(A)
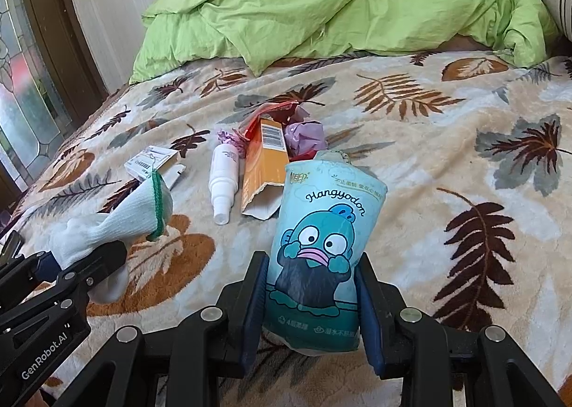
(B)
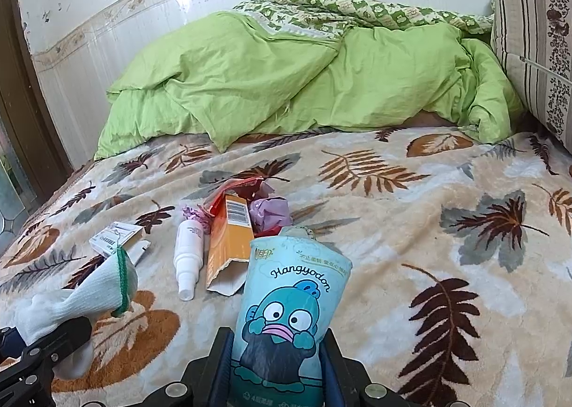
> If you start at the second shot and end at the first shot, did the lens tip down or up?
Down
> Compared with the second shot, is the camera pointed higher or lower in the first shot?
Lower
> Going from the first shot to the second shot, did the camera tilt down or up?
Up
